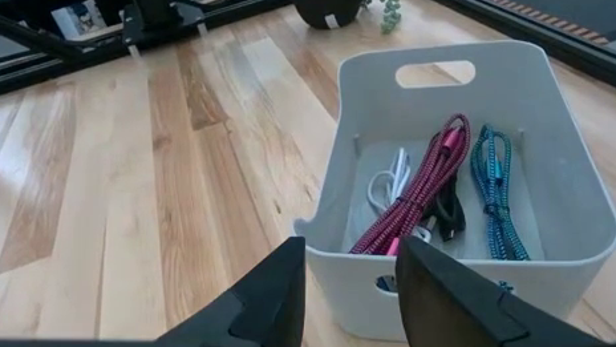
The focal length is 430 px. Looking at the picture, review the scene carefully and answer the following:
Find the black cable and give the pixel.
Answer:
(452,217)

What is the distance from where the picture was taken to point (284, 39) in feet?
1.937

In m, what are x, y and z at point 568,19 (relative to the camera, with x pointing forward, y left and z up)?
(2.319, -1.416, 0.836)

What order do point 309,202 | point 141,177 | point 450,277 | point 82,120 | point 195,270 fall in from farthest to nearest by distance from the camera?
point 82,120 > point 141,177 > point 309,202 > point 195,270 > point 450,277

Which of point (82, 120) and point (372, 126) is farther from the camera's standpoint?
point (82, 120)

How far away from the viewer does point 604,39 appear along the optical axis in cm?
210.1

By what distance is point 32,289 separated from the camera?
12.46 inches

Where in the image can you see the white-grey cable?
(386,189)

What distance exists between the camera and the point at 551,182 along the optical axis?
252mm

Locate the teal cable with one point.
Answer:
(494, 201)

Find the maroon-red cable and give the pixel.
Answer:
(425, 193)

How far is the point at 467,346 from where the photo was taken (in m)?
0.069

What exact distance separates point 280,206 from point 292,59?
26.2 cm

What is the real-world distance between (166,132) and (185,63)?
0.176 meters

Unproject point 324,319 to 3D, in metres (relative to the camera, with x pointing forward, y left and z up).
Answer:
(0.253, -0.010, -0.087)

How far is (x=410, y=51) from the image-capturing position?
319 mm

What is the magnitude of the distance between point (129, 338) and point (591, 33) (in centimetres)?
258.2

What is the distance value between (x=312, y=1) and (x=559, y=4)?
253.1 cm

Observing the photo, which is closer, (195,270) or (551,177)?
(551,177)

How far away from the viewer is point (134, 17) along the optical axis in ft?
2.285

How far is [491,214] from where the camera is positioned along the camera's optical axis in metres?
0.275
